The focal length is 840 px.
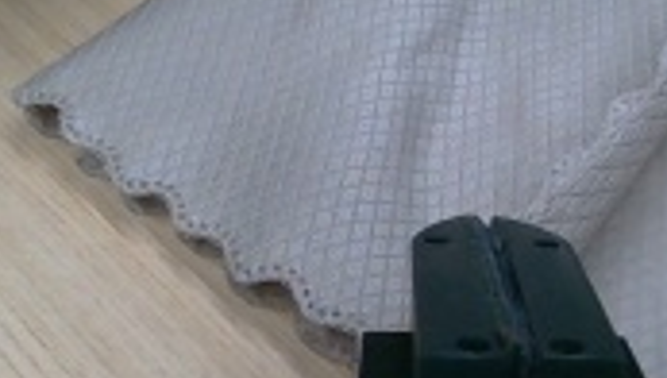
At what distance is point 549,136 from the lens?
0.141 metres

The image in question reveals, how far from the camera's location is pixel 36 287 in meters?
0.140

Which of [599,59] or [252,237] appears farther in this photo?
[599,59]

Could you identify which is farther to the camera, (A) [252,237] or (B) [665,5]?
(B) [665,5]

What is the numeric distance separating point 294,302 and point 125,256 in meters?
0.038

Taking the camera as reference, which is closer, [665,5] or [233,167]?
[233,167]

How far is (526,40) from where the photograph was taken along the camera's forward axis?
160 millimetres

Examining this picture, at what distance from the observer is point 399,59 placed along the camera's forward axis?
0.491 ft

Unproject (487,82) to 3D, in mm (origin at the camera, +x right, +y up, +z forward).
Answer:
(28, 19, 152)

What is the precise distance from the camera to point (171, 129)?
0.146 meters

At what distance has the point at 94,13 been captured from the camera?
18.1cm

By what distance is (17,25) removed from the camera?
181 mm

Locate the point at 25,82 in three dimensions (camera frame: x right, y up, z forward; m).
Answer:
(-0.058, 0.020, 0.167)

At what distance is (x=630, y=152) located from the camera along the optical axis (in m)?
0.136

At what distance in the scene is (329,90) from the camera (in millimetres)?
148

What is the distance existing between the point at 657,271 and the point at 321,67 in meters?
0.069

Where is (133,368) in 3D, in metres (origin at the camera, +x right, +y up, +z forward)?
(-0.030, -0.027, 0.128)

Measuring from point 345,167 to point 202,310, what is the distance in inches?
1.24

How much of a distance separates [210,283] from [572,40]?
8.2 centimetres
